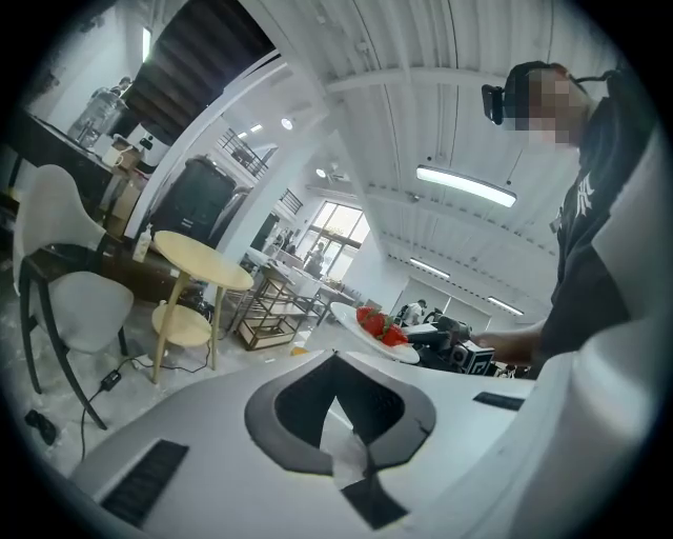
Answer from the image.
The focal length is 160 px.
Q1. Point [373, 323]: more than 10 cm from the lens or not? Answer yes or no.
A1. yes

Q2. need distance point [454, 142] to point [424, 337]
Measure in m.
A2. 2.031 m

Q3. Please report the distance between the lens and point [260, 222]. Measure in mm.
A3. 1362 mm

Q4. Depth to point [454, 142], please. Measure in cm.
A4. 116.3 cm

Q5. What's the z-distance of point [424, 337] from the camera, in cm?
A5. 24.0 cm

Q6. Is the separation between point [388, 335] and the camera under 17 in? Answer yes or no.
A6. yes

